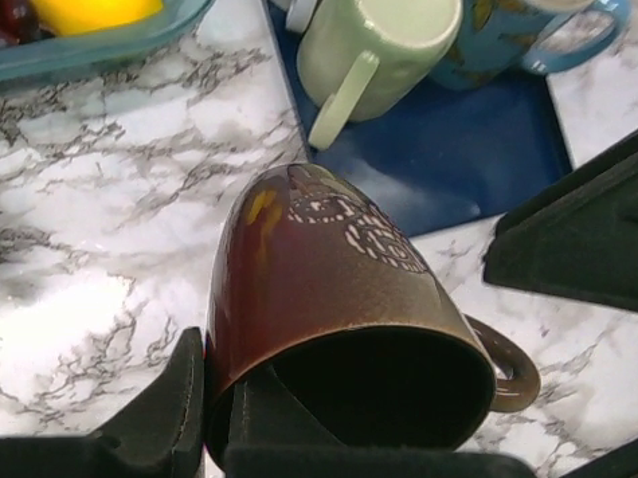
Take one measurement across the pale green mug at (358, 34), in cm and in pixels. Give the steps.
True span ≈ 8.0 cm
Endpoints: (322, 1), (415, 85)
Apparent span = √((415 - 322)² + (85 - 1)²) = 125 px
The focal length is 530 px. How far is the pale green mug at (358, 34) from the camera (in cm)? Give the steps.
Distance = focal length · true span / apparent span = 530 · 8.0 / 125 = 33.9 cm
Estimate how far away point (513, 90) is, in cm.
42.6
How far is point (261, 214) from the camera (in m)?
0.147
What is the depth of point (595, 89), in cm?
44.4
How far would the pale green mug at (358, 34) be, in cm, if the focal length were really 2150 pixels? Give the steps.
Distance = focal length · true span / apparent span = 2150 · 8.0 / 125 = 137.6 cm
